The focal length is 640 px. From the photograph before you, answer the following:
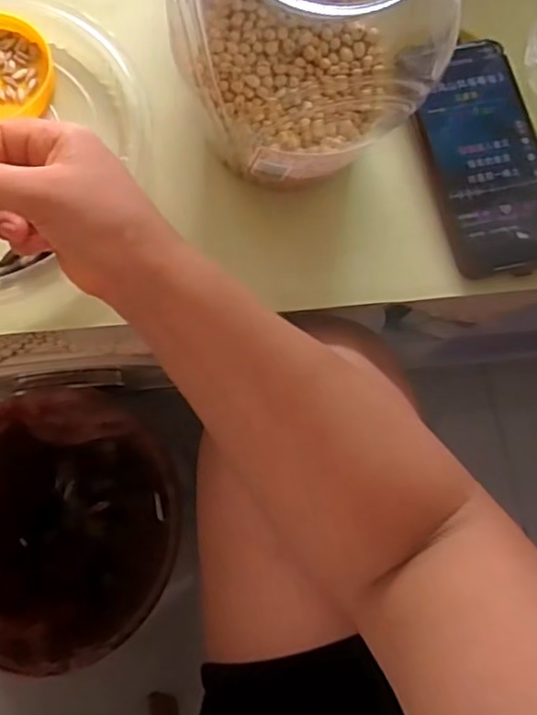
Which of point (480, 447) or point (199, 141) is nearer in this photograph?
point (199, 141)

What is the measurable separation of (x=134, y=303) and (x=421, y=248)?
0.673ft

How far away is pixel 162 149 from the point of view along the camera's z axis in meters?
0.41

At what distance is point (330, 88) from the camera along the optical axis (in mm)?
393

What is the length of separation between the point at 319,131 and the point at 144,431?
327mm

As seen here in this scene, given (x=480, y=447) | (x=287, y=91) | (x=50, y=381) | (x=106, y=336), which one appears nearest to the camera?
(x=287, y=91)

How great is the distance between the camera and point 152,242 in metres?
0.30

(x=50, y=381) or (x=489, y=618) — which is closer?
(x=489, y=618)

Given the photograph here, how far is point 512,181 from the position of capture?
1.395 feet

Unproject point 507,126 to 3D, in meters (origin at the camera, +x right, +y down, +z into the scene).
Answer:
(0.159, -0.158, 0.433)

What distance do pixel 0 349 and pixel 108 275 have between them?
150 millimetres

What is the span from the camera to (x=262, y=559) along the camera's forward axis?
16.42 inches

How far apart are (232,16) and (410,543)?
12.38 inches

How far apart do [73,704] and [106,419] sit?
437mm

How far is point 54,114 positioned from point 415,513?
334mm

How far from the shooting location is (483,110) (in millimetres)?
435

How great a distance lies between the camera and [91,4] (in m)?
0.44

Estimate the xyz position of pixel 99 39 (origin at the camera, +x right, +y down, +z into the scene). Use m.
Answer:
(-0.117, -0.221, 0.408)

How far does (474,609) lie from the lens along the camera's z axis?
31.2 cm

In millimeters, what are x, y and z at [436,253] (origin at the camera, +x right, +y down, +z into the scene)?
(108, -70, 429)

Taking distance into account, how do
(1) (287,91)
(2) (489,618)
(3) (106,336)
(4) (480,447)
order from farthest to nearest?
1. (4) (480,447)
2. (3) (106,336)
3. (1) (287,91)
4. (2) (489,618)

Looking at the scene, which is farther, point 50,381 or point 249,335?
point 50,381

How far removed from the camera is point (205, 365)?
328 mm
